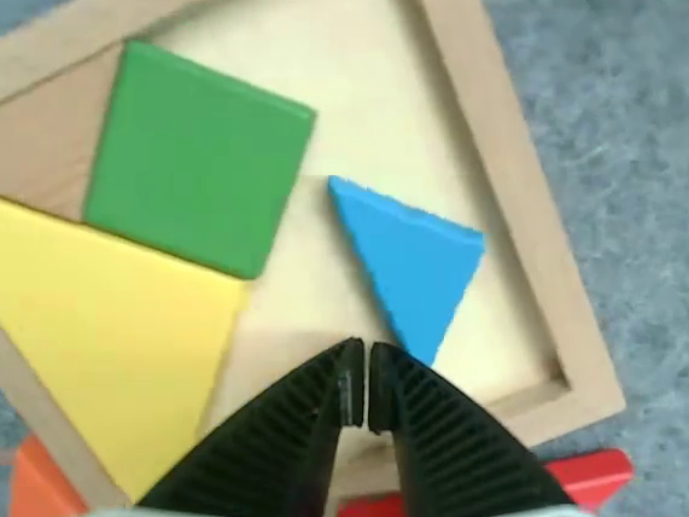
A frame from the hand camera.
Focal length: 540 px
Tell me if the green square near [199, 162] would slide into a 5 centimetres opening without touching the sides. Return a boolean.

True

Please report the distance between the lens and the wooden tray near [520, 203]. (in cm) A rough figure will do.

About 11 centimetres from the camera.

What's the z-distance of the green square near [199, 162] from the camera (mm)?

Close to 101 millimetres.

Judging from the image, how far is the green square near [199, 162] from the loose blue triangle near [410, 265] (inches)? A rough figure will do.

About 2 inches.

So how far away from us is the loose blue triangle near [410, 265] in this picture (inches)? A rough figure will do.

That's 4 inches.

